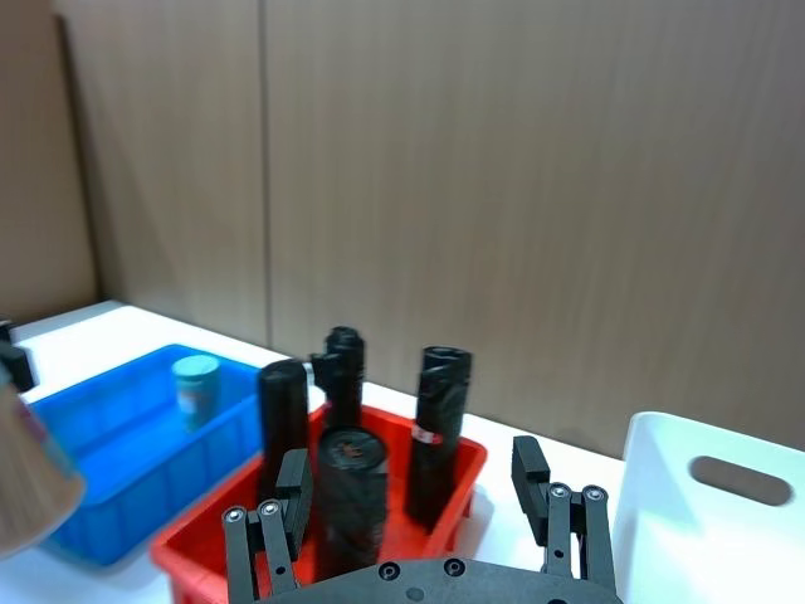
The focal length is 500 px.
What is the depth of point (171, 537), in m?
0.340
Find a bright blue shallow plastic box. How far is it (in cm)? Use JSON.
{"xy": [118, 422], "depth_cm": 55.8}
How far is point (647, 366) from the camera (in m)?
0.539
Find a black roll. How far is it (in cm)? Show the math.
Location: (445, 365)
Endpoints: (423, 525), (449, 347)
Span in the image = √((449 - 423)² + (525 - 347)²) = 180 px
Actual span ≈ 16.8 cm
Distance = focal length · actual span / span in the image = 500 · 16.8 / 180 = 46.7 cm
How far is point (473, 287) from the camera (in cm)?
60.4
